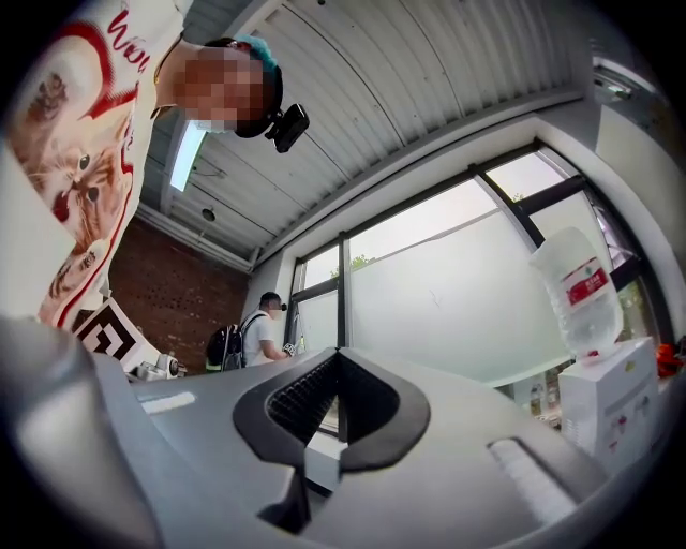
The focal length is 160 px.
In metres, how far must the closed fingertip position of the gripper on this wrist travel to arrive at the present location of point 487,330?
1.202

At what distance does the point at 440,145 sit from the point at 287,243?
7.394 feet

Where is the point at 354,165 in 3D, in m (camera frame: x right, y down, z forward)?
(0.142, -1.147, 1.589)

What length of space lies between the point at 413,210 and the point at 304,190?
1280 mm

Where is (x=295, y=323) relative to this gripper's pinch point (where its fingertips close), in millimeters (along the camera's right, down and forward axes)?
(-594, 635, 1917)

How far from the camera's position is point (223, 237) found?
2.461 m

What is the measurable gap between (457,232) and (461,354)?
94.1 centimetres

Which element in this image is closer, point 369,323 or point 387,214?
point 369,323

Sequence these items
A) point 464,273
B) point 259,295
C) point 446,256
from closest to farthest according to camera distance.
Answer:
point 464,273 → point 446,256 → point 259,295

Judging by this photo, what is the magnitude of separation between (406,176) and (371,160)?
0.442m

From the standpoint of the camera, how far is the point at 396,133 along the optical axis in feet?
4.155

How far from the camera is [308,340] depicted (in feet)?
5.922

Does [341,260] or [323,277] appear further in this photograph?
[323,277]

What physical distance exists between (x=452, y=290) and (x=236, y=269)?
3.201m

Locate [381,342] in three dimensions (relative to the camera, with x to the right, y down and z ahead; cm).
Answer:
(32.3, 58.5, 123.7)

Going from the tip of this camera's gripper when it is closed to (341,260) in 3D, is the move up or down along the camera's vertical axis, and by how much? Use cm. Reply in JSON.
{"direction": "up", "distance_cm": 17.4}

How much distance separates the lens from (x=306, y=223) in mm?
2047

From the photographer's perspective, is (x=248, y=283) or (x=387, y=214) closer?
(x=387, y=214)

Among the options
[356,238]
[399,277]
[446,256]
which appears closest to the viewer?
[446,256]

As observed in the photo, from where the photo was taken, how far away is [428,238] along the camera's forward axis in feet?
4.360

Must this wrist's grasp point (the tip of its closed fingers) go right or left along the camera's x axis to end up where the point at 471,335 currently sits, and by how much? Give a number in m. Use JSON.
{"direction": "right", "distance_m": 0.849}

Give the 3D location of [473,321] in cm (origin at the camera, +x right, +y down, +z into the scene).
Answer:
(86.8, 33.3, 87.1)

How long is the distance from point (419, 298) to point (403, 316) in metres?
0.191

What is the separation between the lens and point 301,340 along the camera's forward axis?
6.152ft

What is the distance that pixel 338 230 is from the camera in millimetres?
2018

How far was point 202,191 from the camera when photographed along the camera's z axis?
166.8 cm

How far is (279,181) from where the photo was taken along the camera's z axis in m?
1.719
